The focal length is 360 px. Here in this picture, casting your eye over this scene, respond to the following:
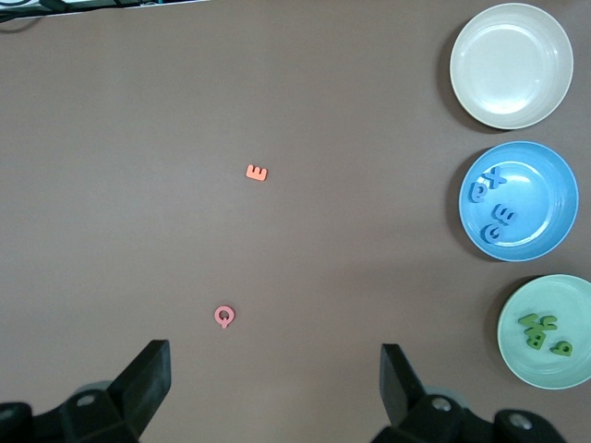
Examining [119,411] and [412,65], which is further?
[412,65]

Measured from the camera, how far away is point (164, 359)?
146 mm

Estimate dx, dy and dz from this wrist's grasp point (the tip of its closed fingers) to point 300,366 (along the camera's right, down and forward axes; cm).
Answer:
(1.4, 18.6, 46.1)

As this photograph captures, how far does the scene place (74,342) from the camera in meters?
0.622

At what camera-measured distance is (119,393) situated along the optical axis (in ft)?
0.373

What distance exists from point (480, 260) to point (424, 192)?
155 millimetres

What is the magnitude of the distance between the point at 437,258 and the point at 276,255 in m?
0.276

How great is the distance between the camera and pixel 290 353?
0.624 metres

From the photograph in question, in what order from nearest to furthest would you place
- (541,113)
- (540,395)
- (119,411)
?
1. (119,411)
2. (541,113)
3. (540,395)

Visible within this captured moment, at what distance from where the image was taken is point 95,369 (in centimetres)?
62.6

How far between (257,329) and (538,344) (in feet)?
1.595

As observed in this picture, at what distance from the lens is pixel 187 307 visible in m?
0.619

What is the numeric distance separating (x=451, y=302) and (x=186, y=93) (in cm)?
57.4

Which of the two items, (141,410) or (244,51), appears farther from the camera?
(244,51)

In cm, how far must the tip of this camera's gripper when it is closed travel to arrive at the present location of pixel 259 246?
45.2

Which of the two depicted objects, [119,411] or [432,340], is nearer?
[119,411]

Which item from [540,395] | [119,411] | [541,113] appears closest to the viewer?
[119,411]

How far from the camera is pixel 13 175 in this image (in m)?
0.604

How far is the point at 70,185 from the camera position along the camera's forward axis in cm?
60.6

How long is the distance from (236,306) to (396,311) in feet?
0.908

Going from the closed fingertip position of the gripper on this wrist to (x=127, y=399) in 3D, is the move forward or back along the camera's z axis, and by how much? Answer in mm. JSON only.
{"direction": "back", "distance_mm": 49}

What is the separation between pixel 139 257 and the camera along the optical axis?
2.012ft

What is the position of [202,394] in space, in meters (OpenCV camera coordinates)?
(-0.169, 0.299, 0.629)

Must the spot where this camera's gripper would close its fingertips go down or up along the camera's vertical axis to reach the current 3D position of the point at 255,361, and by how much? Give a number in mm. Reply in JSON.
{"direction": "down", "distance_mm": 176}

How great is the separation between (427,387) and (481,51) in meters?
0.582

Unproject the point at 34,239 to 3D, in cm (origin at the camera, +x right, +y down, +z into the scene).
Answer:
(-45.5, 2.4, 61.1)

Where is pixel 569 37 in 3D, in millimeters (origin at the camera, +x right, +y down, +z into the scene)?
(452, -314, 593)
